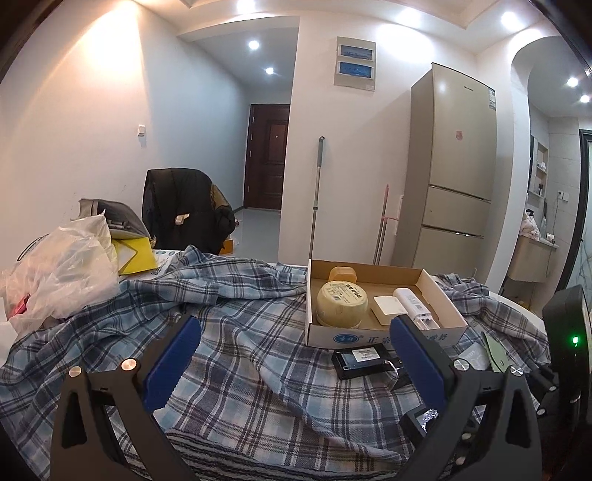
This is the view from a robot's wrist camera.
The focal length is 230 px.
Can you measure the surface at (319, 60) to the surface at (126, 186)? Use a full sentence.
In the real scene, the surface at (319, 60) and the surface at (126, 186) are separated by 72.8 inches, point to point.
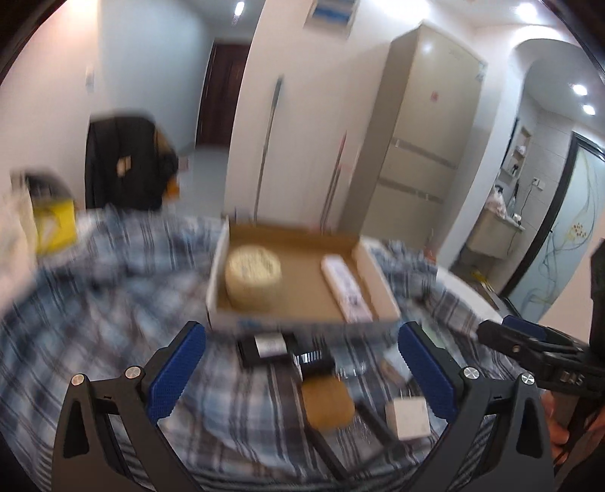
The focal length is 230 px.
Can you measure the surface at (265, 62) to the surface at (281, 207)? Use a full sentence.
In the real scene, the surface at (265, 62) and the surface at (281, 207) are separated by 44.6 inches, point to point.
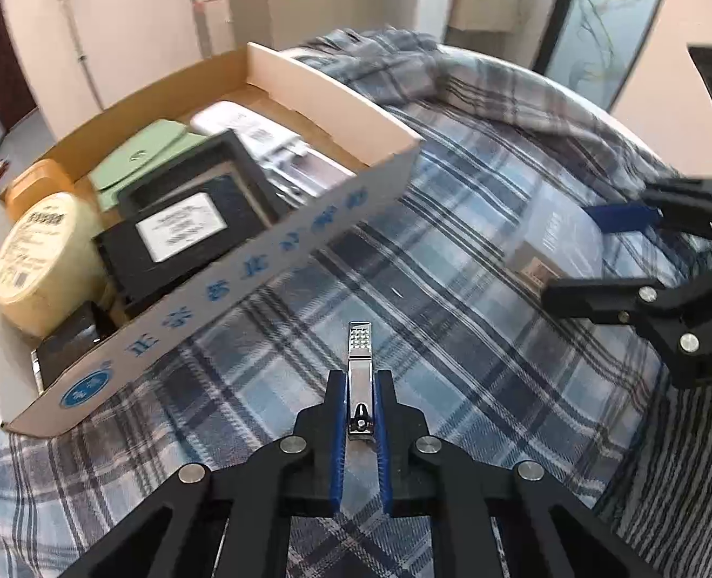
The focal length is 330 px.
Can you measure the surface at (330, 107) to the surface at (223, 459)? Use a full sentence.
In the real scene, the surface at (330, 107) and the surface at (223, 459) are separated by 7.9 inches, point to point.
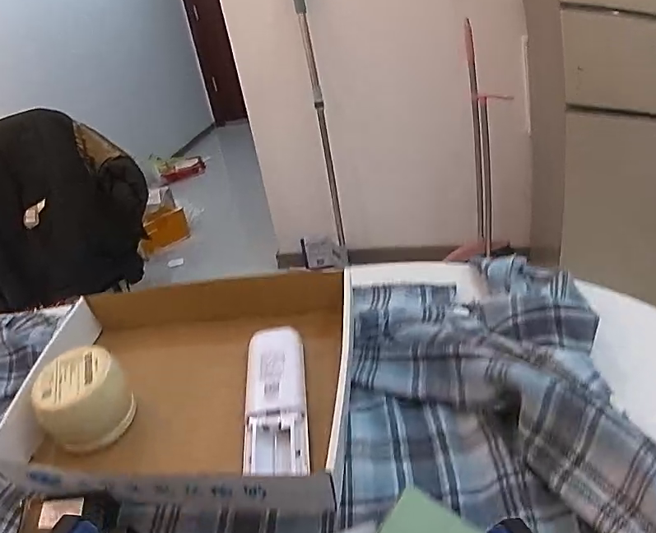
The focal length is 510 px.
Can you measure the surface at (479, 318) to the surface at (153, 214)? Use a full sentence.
In the real scene, the surface at (479, 318) and the surface at (153, 214) are separated by 83.8 inches, point to point.
